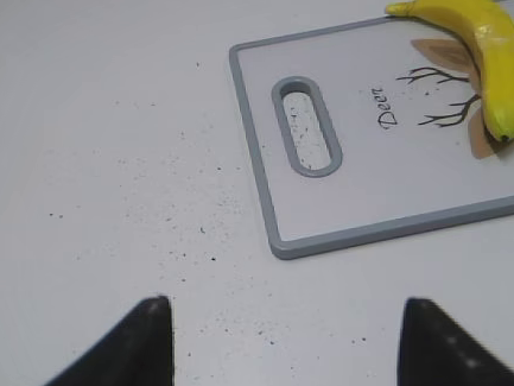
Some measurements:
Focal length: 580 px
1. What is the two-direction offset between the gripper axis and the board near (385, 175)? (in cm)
7.4 to the right, then 6.4 down
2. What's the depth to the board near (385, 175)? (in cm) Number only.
41.4
